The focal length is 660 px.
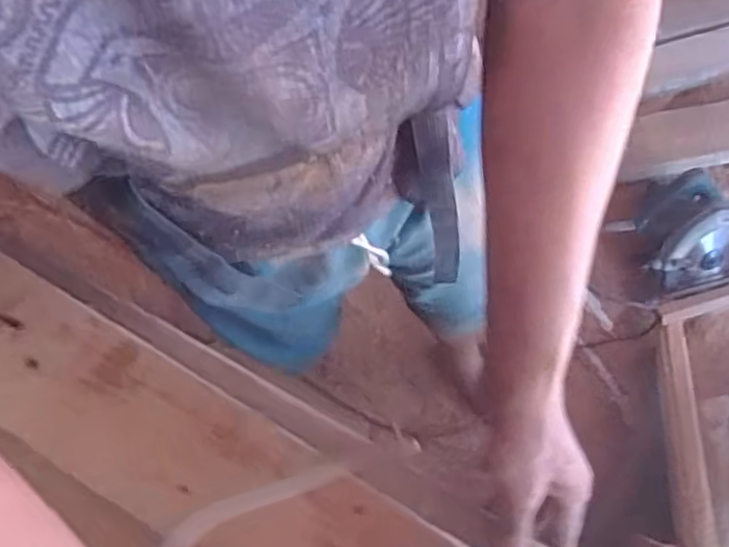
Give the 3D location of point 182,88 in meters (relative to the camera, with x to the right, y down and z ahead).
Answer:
(-0.070, -0.073, 0.296)

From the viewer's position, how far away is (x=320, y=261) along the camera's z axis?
1.922 feet

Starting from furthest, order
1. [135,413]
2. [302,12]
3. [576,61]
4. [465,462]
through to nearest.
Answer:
[465,462] > [135,413] > [576,61] > [302,12]

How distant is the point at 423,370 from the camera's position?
48.52 inches

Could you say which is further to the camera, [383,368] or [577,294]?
[383,368]

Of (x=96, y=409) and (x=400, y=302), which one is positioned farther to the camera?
(x=400, y=302)

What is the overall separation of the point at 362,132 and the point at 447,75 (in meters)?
0.05

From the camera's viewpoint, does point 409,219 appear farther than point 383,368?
No

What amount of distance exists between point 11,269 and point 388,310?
32.60 inches

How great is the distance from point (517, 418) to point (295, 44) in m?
0.24

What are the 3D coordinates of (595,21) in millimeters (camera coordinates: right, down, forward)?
(108, -117, 303)

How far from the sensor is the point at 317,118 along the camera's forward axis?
12.21 inches

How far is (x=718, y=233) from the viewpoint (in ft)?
3.47

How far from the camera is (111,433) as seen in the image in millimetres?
451

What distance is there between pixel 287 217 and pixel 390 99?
6.10 inches

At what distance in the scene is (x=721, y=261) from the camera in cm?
106.5

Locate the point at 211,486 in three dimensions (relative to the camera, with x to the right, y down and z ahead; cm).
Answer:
(-9.2, 13.4, 43.4)

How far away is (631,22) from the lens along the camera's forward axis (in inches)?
11.91

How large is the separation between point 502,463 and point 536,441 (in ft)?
0.10

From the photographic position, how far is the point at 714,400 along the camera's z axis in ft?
3.29

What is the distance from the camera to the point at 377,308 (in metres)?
1.29

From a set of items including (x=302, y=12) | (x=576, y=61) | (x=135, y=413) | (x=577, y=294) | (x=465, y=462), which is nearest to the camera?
(x=302, y=12)

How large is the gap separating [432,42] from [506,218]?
11.4cm
